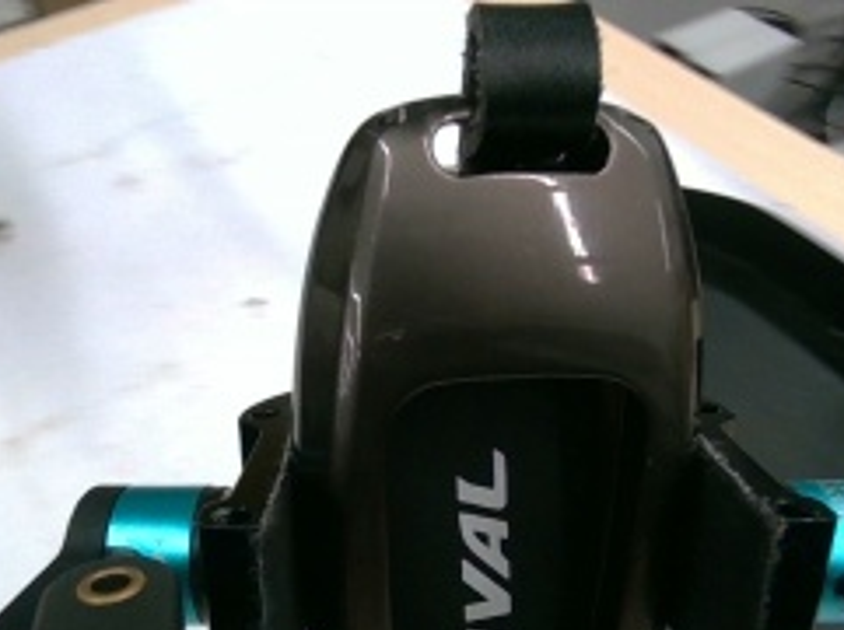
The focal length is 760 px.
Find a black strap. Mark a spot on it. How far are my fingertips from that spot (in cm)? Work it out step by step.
Where the fingertips would meet: at (458, 463), depth ≈ 11.2 cm
Black strap: at (530, 85), depth ≈ 7.2 cm
Ahead = object depth - fingertip depth = 7.2 - 11.2 = -4.0 cm
Right of the fingertips ≈ 0.4 cm
Down from the fingertips ≈ -3.8 cm
Straight-line distance = sqrt(ahead^2 + right^2 + down^2) = sqrt((-4.0)^2 + 0.4^2 + (-3.8)^2) = 5.5 cm
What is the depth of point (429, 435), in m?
0.080
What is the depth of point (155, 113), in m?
0.454
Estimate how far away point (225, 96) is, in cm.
46.0
